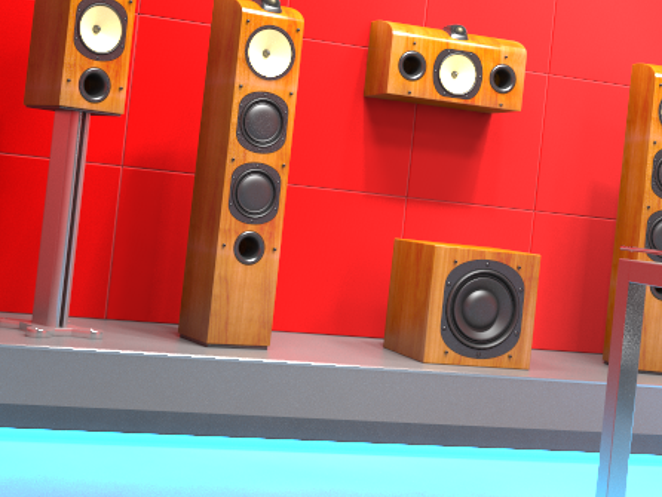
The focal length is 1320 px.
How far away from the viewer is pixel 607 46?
4813 mm

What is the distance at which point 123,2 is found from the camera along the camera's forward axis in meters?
3.73

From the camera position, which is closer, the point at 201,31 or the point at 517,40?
the point at 201,31

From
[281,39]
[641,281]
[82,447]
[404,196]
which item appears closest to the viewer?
[641,281]

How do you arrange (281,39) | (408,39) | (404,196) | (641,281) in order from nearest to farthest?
1. (641,281)
2. (281,39)
3. (408,39)
4. (404,196)

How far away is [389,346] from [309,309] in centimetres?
38

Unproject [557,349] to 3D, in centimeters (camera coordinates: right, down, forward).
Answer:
(83, 37, 483)

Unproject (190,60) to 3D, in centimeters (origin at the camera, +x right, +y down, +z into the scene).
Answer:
(-46, -62, 433)

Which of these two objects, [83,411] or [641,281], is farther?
[83,411]

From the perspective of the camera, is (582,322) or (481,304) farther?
(582,322)

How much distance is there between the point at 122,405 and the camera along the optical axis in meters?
3.54

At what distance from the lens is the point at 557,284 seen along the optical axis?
4.81 m

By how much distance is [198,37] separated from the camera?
4.33m

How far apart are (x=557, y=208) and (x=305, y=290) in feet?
3.28

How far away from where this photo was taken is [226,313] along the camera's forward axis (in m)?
3.85

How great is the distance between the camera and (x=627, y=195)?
4.47 meters

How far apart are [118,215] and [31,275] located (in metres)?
0.33

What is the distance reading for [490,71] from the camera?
4669 mm

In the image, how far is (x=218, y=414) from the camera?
3832mm

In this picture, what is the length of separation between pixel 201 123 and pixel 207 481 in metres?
1.22

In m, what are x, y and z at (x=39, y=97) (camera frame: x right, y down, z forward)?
(-0.83, -0.43, 3.74)

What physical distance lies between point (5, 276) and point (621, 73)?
91.4 inches

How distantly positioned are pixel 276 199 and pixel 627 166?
1.32 metres
